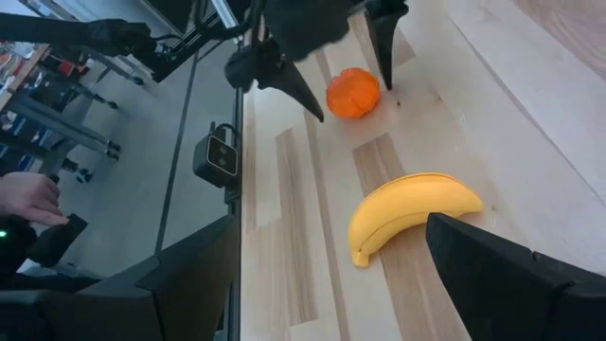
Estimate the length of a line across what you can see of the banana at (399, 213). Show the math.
True size: about 8.7 cm
Edges: (348, 238), (462, 183)
Size in pixels = sqrt((462 - 348)^2 + (238 - 183)^2) = 127 px
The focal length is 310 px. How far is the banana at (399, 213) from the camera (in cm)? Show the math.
Depth = focal length * true size / size in pixels = 310 * 8.7 / 127 = 21.2 cm
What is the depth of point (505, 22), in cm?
26.4
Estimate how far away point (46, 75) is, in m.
3.245
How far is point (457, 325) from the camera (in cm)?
18.3
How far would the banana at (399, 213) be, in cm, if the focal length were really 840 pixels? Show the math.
Depth = focal length * true size / size in pixels = 840 * 8.7 / 127 = 57.5 cm
